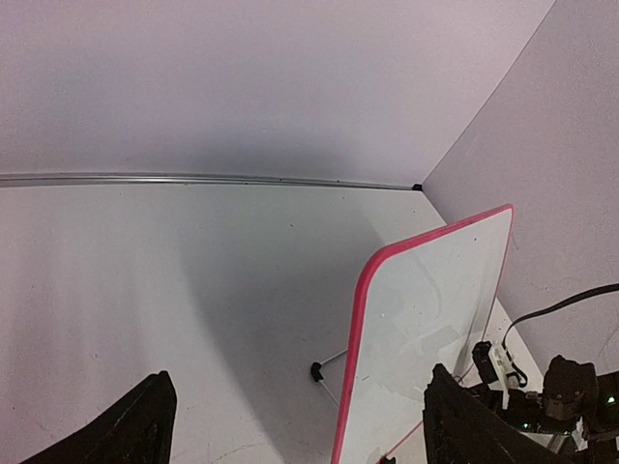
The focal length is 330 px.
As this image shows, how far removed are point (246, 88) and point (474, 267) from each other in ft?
1.34

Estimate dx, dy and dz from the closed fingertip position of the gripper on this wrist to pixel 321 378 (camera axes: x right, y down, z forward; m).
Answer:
(0.025, 0.140, 0.291)

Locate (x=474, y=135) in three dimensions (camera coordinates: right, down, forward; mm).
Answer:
(452, -235, 757)

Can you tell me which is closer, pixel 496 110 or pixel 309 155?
pixel 309 155

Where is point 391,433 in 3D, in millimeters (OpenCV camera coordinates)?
(95, 219, 291)

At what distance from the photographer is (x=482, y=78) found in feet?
2.12

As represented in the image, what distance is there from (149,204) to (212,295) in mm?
176

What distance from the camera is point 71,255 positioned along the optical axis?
1.147ft

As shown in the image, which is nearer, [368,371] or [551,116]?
[368,371]

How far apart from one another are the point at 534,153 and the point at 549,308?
0.36 meters

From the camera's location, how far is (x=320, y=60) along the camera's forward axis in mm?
487

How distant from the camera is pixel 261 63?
0.46 m

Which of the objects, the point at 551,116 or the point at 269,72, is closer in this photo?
the point at 269,72

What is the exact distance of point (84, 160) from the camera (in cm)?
44.9

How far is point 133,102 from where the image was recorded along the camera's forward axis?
419 millimetres

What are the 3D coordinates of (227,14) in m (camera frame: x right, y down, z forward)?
(-0.099, -0.285, 0.375)

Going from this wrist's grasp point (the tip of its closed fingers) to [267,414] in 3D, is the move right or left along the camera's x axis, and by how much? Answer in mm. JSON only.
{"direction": "left", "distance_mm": 38}

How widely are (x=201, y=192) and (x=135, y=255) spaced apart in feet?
0.55

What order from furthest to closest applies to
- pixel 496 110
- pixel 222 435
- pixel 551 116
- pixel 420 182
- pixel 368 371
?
pixel 420 182, pixel 496 110, pixel 551 116, pixel 222 435, pixel 368 371

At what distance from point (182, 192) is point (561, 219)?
77.7 cm

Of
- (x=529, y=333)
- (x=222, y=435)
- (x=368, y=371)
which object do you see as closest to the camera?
(x=368, y=371)

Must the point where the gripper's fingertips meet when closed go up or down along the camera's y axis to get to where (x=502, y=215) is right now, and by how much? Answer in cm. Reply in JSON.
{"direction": "up", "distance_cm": 6.5}

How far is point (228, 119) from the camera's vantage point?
20.16 inches

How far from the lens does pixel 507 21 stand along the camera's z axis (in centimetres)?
52.5

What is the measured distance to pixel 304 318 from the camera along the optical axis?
1.451ft

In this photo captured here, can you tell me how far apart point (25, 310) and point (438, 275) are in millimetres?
431

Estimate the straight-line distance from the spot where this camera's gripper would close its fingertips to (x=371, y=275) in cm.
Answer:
10.0
